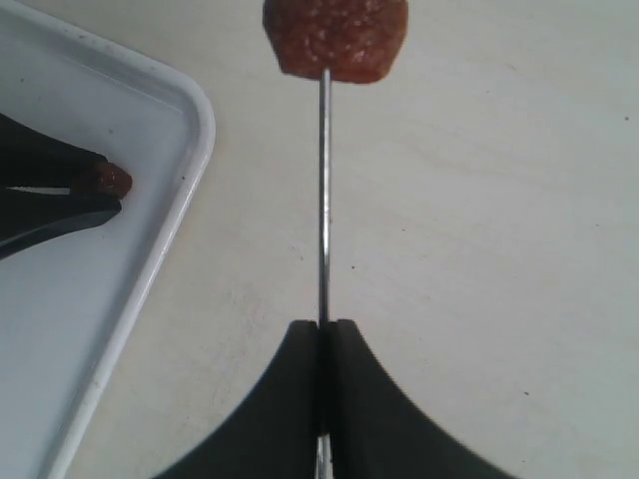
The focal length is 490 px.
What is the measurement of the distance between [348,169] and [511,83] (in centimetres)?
6.9

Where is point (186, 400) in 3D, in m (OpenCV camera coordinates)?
(-0.058, 0.079, 0.217)

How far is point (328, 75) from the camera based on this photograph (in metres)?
0.10

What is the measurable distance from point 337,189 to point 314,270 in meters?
0.04

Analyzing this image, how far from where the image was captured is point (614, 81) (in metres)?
0.17

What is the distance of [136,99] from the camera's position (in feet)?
0.77

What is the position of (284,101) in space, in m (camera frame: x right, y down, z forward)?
(-0.015, -0.051, 0.213)

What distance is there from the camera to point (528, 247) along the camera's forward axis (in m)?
0.18

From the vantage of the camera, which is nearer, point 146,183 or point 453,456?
point 453,456

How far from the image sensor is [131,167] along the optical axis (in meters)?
0.23

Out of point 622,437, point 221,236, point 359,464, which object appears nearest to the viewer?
point 359,464

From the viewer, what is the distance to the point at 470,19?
0.19 metres

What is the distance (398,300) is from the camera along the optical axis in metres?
0.19

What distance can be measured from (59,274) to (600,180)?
237 mm

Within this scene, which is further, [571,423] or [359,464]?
[571,423]

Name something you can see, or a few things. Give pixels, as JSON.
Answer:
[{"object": "skewer", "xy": [323, 200]}]

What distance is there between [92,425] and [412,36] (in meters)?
0.22

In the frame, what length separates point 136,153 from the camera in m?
0.23
